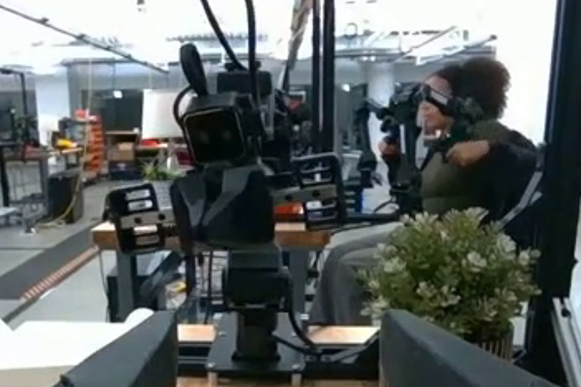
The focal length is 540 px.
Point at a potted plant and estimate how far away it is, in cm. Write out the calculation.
Location: (451, 275)
Opposite edges: (382, 247), (531, 296)
Apparent size = √((531 - 382)² + (296 - 247)²) = 157 px
Real size ≈ 14.9 cm
Distance from the camera = focal length × real size / apparent size = 540 × 14.9 / 157 = 51.2 cm
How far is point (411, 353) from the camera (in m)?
0.09
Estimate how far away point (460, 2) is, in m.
4.53
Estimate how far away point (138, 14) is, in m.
5.06
